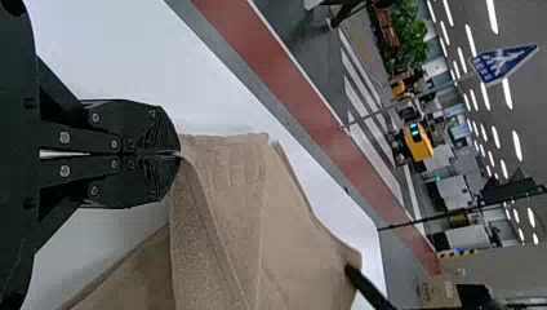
Under 4 m from the camera, the spot at pixel (274, 85)? (Y/N) -> Y
distance from camera to the spot at pixel (443, 244)? Reply in plain English. -> The camera is 6.11 m from the spot at pixel (443, 244).
Tell me how far into the scene the spot at pixel (325, 107) sits, measured from the camera. Reply in plain English. -> The depth is 3.58 m.
depth from camera for the spot at pixel (388, 154)
Reply in plain English. -> Estimated at 5.56 m.
Is the spot at pixel (376, 213) nearer to the point the photo was taken from than the spot at pixel (218, 76)? (Y/N) -> N
what is distance of the spot at pixel (318, 172) to the camera
Reply in plain English. -> The spot at pixel (318, 172) sits about 0.65 m away.
Work out how far the spot at pixel (443, 244) is from the spot at pixel (274, 85). Reply in plain English. -> The distance is about 5.73 m.
